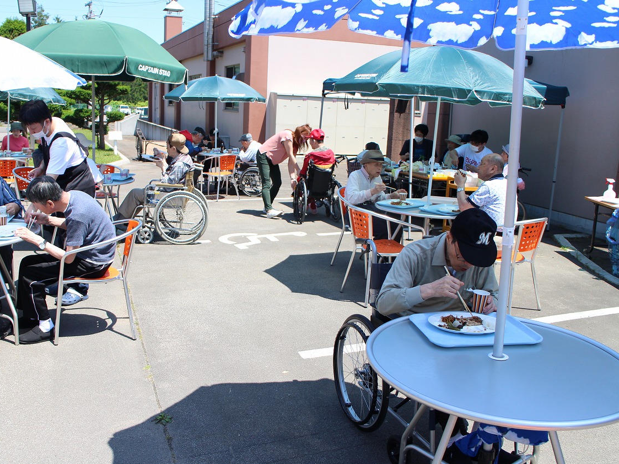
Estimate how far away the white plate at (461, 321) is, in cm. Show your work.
Opposite edges: (428, 320), (495, 323)
Real span ≈ 32.4 cm
Span in the image = √((495 - 428)² + (323 - 320)²) = 67 px
Focal length ≈ 530 px
Depth = focal length · real span / span in the image = 530 · 32.4 / 67 = 256.3 cm
